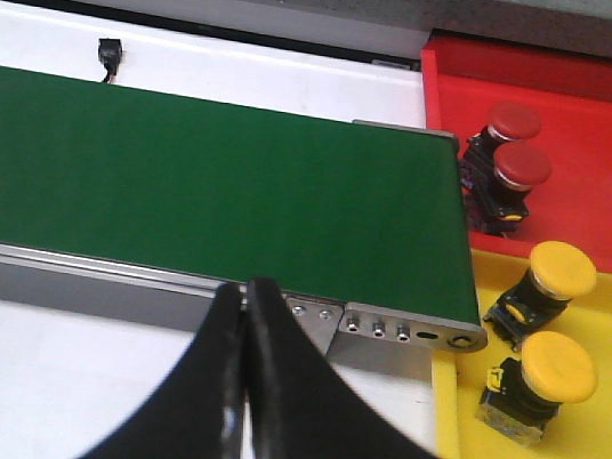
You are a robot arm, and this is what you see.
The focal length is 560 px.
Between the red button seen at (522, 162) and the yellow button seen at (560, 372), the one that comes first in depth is the yellow button.
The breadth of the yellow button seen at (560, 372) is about 3.6 centimetres.
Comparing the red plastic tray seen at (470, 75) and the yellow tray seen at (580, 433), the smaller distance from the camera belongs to the yellow tray.
